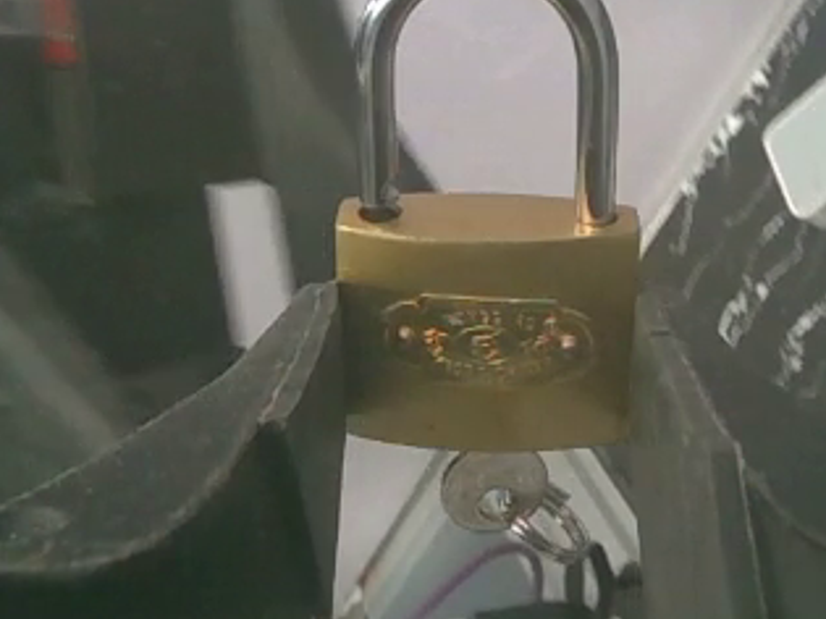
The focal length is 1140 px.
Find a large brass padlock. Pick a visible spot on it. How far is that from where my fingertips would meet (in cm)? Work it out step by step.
Where the fingertips would meet: pixel (499, 309), depth ≈ 14.9 cm
Large brass padlock: pixel (483, 276), depth ≈ 13.5 cm
Forward = object depth − fingertip depth = 13.5 − 14.9 = -1.4 cm
Right of the fingertips ≈ -0.2 cm
Down from the fingertips ≈ -0.6 cm
Distance = √(forward² + right² + down²) = √((-1.4)² + (-0.2)² + (-0.6)²) = 1.5 cm
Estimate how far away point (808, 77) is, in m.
0.694
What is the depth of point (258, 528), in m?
0.083
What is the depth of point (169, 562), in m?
0.062
